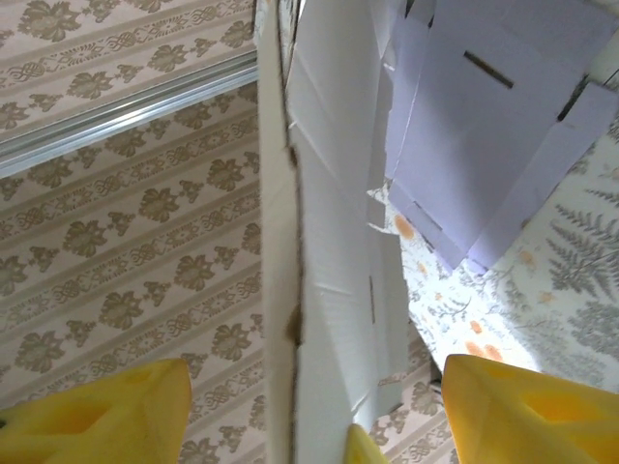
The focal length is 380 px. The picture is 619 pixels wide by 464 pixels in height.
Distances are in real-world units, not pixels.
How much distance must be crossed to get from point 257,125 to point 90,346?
1.648 feet

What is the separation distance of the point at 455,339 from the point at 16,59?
2.385 feet

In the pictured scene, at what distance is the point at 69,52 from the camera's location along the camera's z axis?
0.535m

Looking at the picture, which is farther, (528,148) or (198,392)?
(198,392)

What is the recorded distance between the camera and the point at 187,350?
654 mm

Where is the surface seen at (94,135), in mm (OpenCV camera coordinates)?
(-396, -174, 680)

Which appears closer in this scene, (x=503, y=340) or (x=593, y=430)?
(x=593, y=430)

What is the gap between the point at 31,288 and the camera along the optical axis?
623mm

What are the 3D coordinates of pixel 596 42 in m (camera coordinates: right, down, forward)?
(0.167, -0.112, 0.220)

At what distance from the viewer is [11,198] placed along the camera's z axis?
2.105 ft

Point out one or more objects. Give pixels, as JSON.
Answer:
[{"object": "white card", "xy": [334, 242]}]

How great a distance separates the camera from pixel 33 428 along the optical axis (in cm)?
6.2

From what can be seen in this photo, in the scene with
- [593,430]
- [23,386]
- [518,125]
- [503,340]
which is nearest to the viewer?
[593,430]

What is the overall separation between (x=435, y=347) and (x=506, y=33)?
1.655 feet

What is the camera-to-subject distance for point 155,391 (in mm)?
74

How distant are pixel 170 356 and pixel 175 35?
0.536m

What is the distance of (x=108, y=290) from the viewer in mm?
647

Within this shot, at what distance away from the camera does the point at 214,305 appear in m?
0.678
